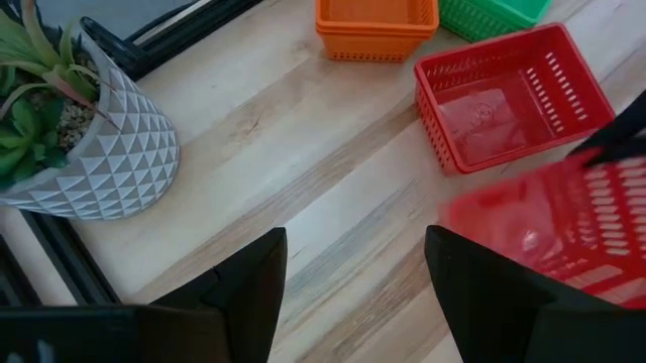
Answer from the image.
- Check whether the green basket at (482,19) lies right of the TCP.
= yes
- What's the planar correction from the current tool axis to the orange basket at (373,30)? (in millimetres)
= 33 right; 87 up
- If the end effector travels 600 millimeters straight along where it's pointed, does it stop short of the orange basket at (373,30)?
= no
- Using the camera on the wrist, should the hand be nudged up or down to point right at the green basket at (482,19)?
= up
